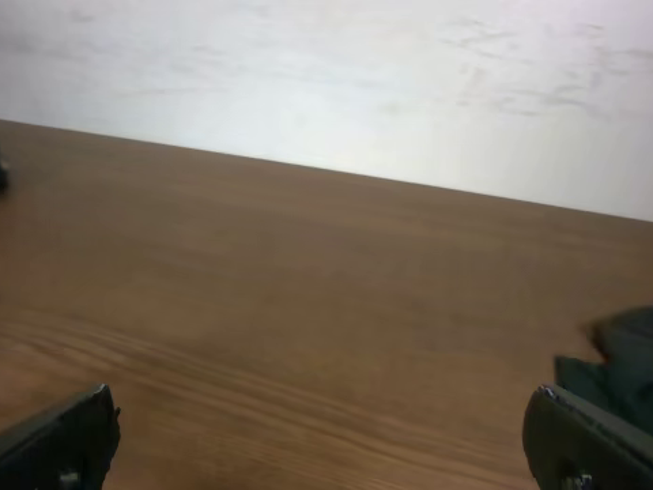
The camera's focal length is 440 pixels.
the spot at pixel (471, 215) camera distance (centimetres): 55.0
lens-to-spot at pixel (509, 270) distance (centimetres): 45.2
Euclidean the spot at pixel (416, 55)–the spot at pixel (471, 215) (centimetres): 20.9
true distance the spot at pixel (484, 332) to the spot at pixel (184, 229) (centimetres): 32.2
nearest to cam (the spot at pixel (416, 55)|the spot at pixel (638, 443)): spot at pixel (638, 443)
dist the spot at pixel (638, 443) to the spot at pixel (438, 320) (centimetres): 32.1
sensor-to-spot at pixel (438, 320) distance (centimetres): 38.1
